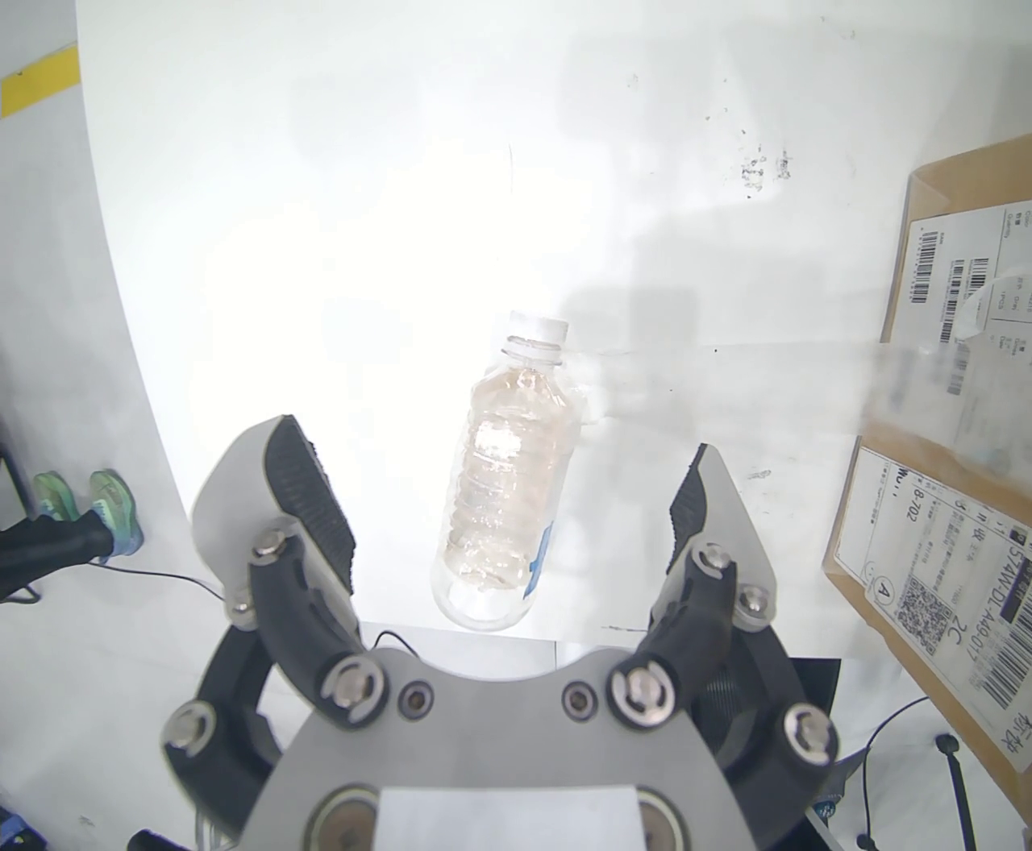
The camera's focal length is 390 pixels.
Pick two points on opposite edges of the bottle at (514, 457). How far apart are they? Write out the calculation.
Real size ≈ 18.4 cm
Edges: (475, 630), (546, 318)
Size in the image = sqrt((546 - 475)^2 + (630 - 318)^2) = 320 px
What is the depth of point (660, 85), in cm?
17.8
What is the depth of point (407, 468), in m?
0.270
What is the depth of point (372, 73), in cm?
19.4
